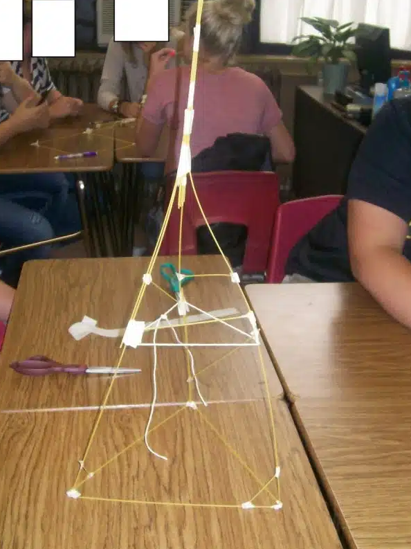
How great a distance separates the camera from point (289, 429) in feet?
2.73

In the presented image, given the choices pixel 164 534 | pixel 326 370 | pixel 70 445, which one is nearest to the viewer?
pixel 164 534

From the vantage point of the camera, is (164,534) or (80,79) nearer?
(164,534)

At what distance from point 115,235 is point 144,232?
466 mm

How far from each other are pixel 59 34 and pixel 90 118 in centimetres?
44

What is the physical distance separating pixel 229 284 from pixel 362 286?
27 cm

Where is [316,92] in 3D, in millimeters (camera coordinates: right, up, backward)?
(690, 1131, -3719)

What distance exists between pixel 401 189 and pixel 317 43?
2.66 meters

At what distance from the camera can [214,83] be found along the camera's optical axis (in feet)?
7.11

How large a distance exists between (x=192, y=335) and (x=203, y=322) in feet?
0.19

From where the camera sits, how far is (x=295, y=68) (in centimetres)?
405

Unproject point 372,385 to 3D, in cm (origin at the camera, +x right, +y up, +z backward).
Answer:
(25, -17, -92)

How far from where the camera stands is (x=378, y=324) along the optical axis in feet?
3.60

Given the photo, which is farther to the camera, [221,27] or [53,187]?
[53,187]

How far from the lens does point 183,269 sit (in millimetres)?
1274

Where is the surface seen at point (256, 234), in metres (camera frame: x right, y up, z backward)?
(0.16, 0.12, -1.86)

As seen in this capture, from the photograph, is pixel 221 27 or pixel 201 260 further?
pixel 221 27

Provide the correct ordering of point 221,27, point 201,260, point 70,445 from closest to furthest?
point 70,445 → point 201,260 → point 221,27

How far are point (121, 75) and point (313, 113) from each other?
1.15 meters

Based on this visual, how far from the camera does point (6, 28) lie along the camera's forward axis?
2344 mm

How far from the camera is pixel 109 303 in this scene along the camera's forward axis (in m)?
1.14

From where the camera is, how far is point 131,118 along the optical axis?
291 centimetres

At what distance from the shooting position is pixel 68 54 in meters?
2.95
